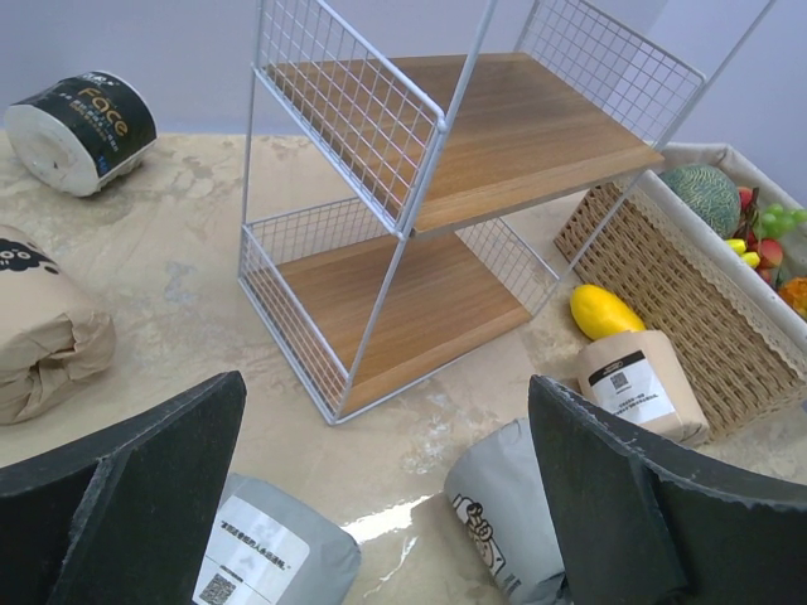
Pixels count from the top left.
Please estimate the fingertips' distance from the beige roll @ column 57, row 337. 313 millimeters
